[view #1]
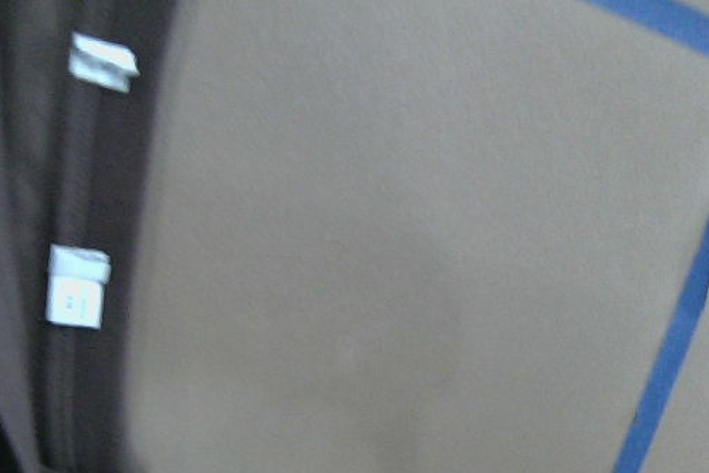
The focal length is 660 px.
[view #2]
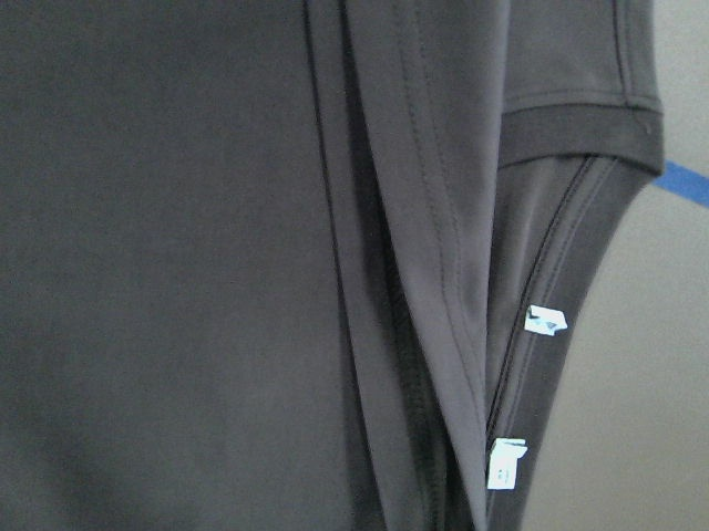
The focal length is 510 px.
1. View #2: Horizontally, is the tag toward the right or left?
right
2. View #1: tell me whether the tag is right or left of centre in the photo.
left
